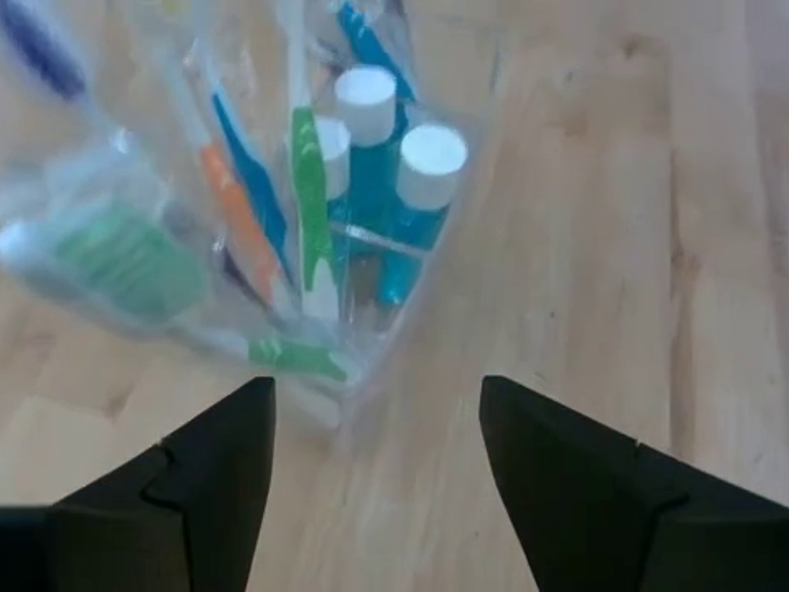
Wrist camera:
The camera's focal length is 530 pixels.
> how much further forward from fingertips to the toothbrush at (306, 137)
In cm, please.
8.4 centimeters
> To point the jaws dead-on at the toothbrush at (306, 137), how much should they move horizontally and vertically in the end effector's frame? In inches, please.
Left by 0.7 inches, up by 1.8 inches
